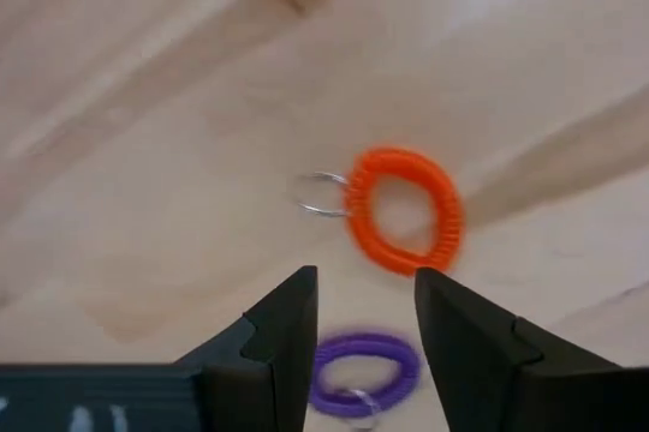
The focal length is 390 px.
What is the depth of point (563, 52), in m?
0.14
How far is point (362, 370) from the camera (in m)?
0.20
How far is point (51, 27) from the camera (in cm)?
13.2
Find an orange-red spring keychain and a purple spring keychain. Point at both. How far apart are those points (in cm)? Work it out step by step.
Orange-red spring keychain: at (386, 161), depth ≈ 15.3 cm
Purple spring keychain: at (338, 403), depth ≈ 20.3 cm
Offset across the image ≈ 12.1 cm
Depth offset = 20.3 - 15.3 = 5.0 cm
Straight-line distance = √(offset across the image² + depth offset²) = √(12.1² + 5.0²) = 13.1 cm
